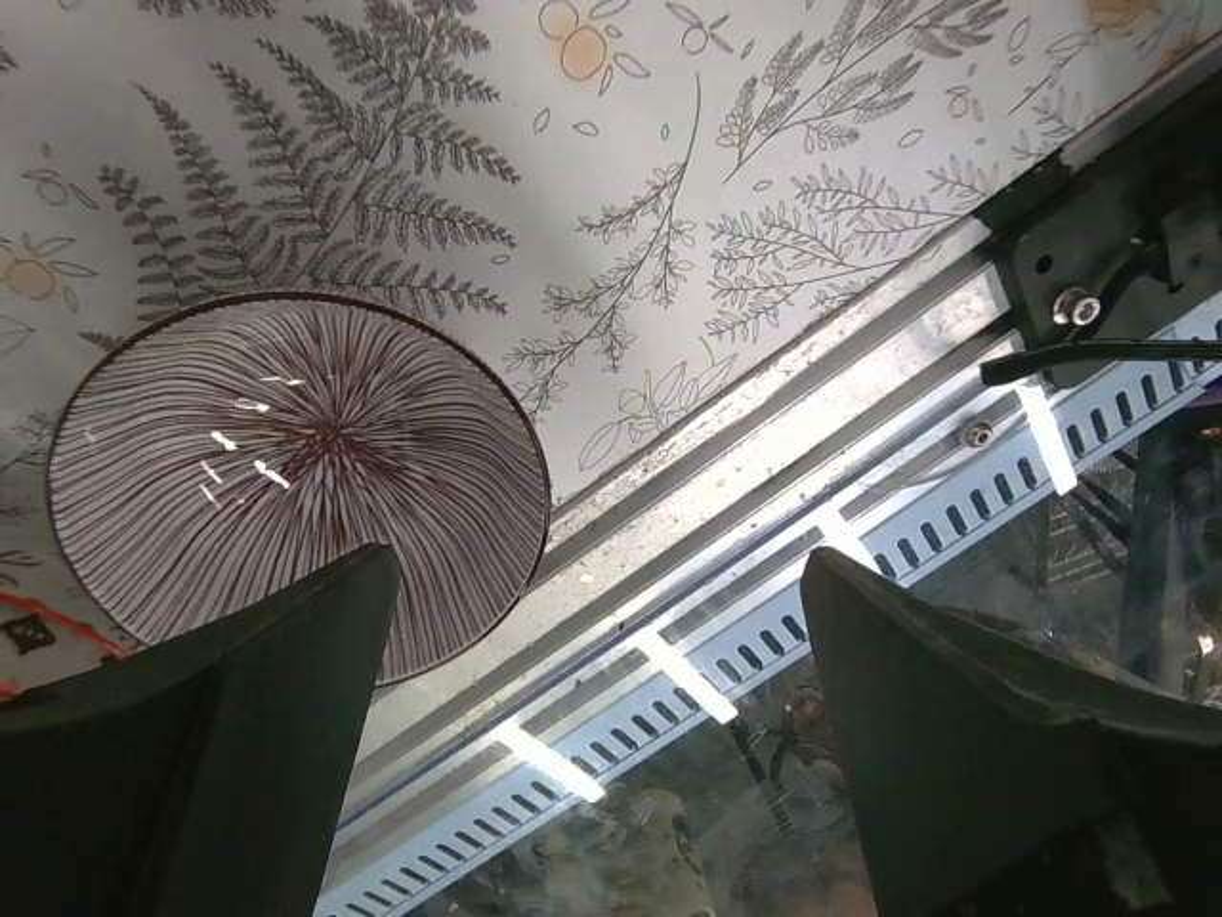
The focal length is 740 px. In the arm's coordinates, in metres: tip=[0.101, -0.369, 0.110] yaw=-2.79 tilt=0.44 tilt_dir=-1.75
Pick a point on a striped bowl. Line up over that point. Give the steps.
Striped bowl: at (287, 480)
Going straight down, the gripper lands at: (528, 378)
Offset right in the picture: about -0.075 m
Offset up in the picture: about -0.021 m
Picture right, in the arm's axes = (cos(yaw), sin(yaw)) = (cos(-2.79), sin(-2.79)) = (-0.939, -0.344)
Picture up, in the arm's axes = (-sin(yaw), cos(yaw)) = (0.344, -0.939)
Move = offset right * picture right + offset up * picture up = -0.075 * (-0.939, -0.344) + (-0.021) * (0.344, -0.939) = (0.063, 0.046) m
Goal = tip + move = (0.101, -0.369) + (0.063, 0.046) = (0.164, -0.323) m
Length of the move = sqrt(0.063^2 + 0.046^2) = 0.078 m
Lined up before moving (within 0.02 m)? 0.078 >= 0.02, so no
